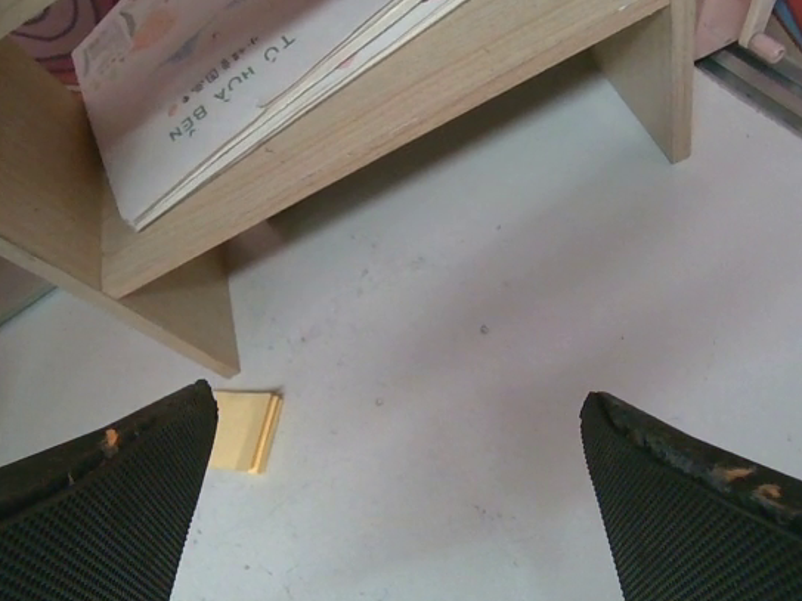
[request] lateral delta fingertips to the white booklet at 204,62
[reply] left 112 millimeters
[request] Approach-axis distance from fingertips to the bookshelf at 19,186, please.
[reply] roughly 154 millimeters
[request] What is the depth gap between the gripper fingertips and the white booklet at 204,62, along the approach direction only?
[reply] roughly 238 millimeters
